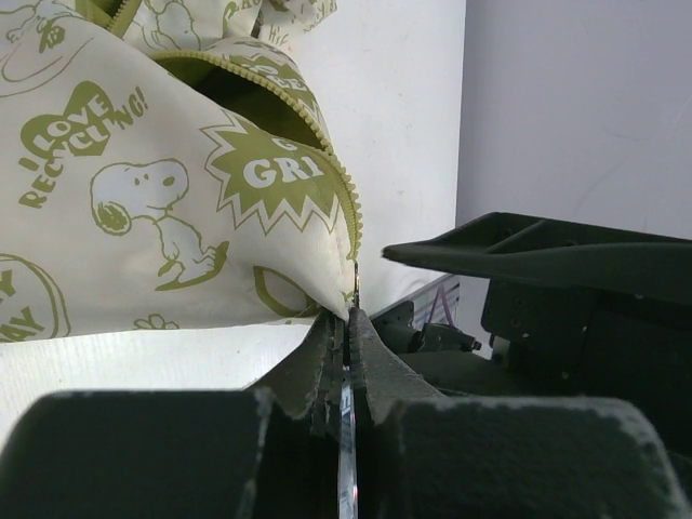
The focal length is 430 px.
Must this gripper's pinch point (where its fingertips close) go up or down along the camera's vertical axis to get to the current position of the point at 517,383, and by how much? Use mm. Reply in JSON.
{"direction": "down", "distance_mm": 33}

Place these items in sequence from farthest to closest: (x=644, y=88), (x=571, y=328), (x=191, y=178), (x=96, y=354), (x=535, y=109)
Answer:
1. (x=535, y=109)
2. (x=644, y=88)
3. (x=96, y=354)
4. (x=571, y=328)
5. (x=191, y=178)

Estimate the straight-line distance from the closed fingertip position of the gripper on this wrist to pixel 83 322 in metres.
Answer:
0.10

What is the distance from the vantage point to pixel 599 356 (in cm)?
17.4

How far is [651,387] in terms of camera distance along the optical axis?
159 millimetres

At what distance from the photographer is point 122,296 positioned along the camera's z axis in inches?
5.83

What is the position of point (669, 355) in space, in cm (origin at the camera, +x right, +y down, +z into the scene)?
(12.0, 3.4, 15.6)

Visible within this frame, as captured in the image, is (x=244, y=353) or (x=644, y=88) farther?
(x=644, y=88)

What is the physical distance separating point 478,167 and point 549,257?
66.9cm

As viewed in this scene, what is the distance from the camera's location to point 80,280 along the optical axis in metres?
0.15

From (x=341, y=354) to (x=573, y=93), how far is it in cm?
72.7

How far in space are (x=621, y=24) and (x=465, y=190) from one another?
33.3 cm

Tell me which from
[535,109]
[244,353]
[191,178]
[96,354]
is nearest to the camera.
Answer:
[191,178]

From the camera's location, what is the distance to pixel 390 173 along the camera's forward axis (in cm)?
58.6

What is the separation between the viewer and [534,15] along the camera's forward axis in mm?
666

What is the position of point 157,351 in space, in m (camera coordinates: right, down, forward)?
(-0.155, 0.072, 0.346)

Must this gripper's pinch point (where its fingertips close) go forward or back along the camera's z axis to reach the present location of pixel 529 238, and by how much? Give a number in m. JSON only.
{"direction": "forward", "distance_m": 0.034}

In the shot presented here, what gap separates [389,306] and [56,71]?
21.13 inches

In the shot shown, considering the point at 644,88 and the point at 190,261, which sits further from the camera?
the point at 644,88

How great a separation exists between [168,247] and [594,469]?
5.54 inches

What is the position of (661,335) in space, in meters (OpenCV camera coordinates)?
(0.119, 0.027, 0.158)

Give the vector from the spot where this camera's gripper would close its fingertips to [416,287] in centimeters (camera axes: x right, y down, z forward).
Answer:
(11.7, 2.1, 55.6)

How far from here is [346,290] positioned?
13.7 cm

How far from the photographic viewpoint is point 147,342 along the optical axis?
33.8 cm

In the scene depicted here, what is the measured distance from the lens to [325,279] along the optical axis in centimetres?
13.0

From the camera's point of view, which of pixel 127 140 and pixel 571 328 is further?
pixel 571 328

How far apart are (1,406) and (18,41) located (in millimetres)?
225
